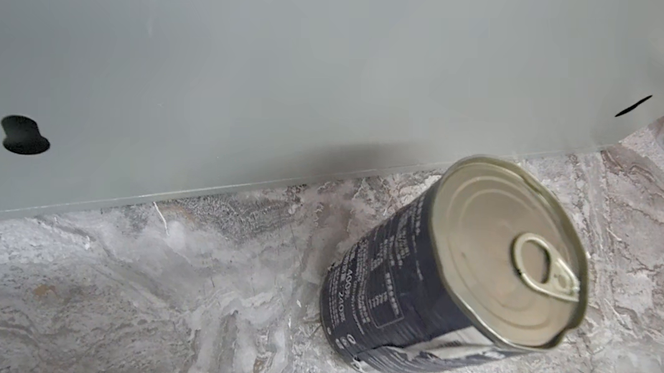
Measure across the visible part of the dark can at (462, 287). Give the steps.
Physical size ~ 11.7 cm
Opposite edges: (360, 369), (562, 209)
Apparent size = sqrt((562 - 360)**2 + (369 - 209)**2) = 258 px
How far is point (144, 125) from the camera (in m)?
0.163
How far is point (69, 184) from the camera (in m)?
0.187
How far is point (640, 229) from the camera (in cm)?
37.3
